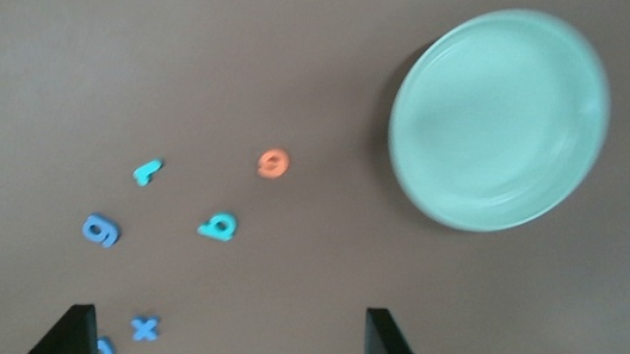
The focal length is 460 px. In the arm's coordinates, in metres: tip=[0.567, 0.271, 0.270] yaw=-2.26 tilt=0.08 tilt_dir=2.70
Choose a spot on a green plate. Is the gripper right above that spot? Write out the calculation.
Green plate: at (500, 118)
Going straight down, the gripper lands at: (244, 156)
Gap right in the picture ≈ 0.240 m
Gap up in the picture ≈ 0.032 m
Picture right, in the arm's axes = (cos(yaw), sin(yaw)) = (cos(-2.26), sin(-2.26)) = (-0.636, -0.772)
Picture up, in the arm's axes = (-sin(yaw), cos(yaw)) = (0.772, -0.636)
Move = gap right × picture right + gap up × picture up = 0.240 × (-0.636, -0.772) + 0.032 × (0.772, -0.636) = (-0.128, -0.206) m
New position = tip + move = (0.567, 0.271) + (-0.128, -0.206) = (0.439, 0.065) m
Length of the move = √((-0.128)² + (-0.206)²) = 0.243 m
Lined up (within 0.02 m)? 0.243 ≥ 0.02, so no
